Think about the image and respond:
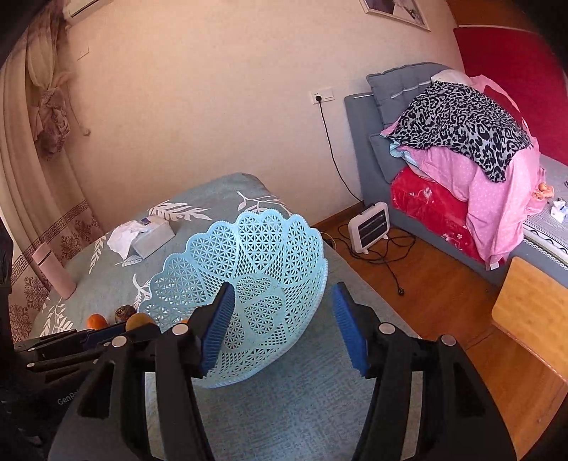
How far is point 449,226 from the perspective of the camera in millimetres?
882

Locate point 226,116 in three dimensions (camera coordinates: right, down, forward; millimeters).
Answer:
(-294, -628, 1027)

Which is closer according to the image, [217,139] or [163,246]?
[163,246]

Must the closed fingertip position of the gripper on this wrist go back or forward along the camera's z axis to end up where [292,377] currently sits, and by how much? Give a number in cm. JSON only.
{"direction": "forward", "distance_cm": 2.0}

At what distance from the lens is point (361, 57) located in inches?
43.60

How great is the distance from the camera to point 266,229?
10.56 inches

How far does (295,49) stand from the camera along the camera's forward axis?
974mm

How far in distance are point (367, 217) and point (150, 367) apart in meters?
1.259

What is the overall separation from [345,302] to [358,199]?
1.598 m

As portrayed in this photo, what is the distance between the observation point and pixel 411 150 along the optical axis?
1.018 metres

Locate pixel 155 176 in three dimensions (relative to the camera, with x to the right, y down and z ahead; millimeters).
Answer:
(-677, -302, 1005)

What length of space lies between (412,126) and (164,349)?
1.420 meters

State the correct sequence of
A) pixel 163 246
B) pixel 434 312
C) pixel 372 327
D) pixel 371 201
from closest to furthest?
1. pixel 372 327
2. pixel 163 246
3. pixel 434 312
4. pixel 371 201

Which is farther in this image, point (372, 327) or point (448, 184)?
point (448, 184)

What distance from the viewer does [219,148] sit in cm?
108.7

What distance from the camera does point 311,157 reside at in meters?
1.311

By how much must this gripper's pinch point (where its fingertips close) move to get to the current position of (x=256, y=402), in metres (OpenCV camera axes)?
(-0.022, 0.102, 0.009)

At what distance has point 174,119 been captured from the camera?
0.929 meters

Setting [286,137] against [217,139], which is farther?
[286,137]

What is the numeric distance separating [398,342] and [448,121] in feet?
4.029

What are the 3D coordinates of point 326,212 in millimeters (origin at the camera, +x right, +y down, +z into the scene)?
(321, -143, 1525)

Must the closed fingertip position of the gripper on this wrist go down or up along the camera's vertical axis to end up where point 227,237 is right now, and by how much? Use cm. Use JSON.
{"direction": "up", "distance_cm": 3.0}

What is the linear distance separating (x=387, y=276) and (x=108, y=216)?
1.600m

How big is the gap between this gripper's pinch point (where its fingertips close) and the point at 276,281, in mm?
118

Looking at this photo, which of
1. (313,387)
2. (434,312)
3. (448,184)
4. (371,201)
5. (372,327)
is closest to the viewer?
(372,327)

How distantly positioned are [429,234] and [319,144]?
87.4 centimetres

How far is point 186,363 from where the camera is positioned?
0.061 m
